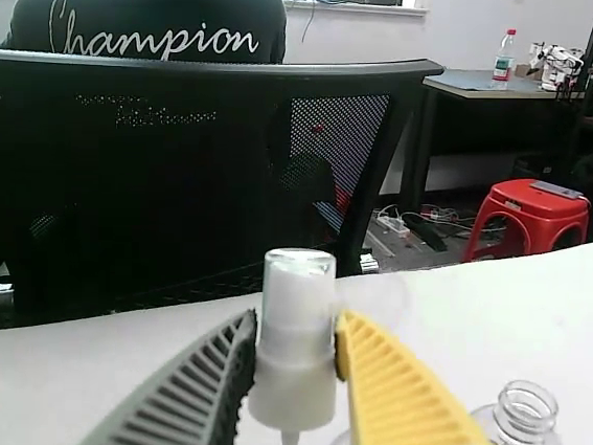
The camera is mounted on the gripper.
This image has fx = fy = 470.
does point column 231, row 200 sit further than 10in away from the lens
yep

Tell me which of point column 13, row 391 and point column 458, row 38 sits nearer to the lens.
point column 13, row 391

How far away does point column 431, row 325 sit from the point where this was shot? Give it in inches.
18.2

